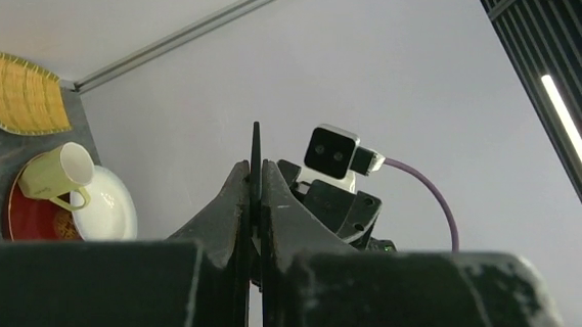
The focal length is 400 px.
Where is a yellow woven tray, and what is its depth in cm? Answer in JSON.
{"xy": [17, 91], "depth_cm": 79.8}
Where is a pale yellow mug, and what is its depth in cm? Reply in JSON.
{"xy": [65, 173], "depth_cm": 68.6}
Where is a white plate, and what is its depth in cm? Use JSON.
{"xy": [109, 214], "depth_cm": 89.6}
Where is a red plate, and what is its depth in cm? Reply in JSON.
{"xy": [25, 214], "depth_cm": 70.5}
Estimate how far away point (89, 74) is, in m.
1.02
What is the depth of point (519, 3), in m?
2.86
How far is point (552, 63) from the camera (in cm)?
279.6
